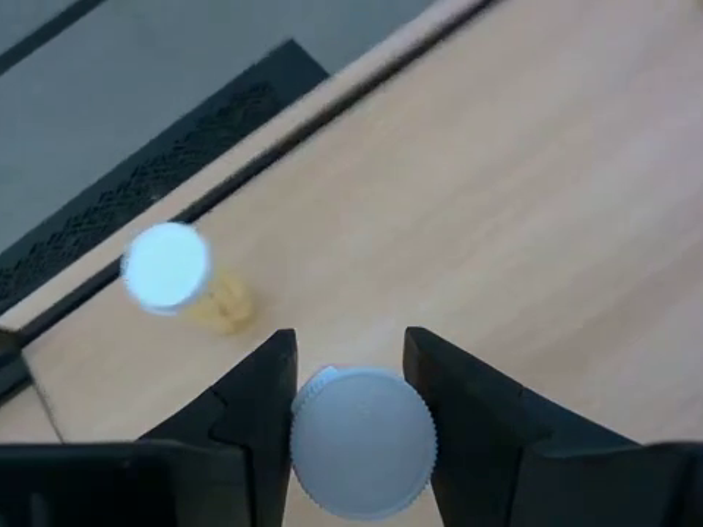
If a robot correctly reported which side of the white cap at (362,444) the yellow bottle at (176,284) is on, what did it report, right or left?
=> left
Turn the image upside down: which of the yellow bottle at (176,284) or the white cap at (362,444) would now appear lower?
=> the yellow bottle
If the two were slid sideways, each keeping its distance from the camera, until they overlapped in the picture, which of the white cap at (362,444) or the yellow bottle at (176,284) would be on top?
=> the white cap
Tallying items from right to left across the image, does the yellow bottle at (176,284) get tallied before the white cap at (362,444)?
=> no
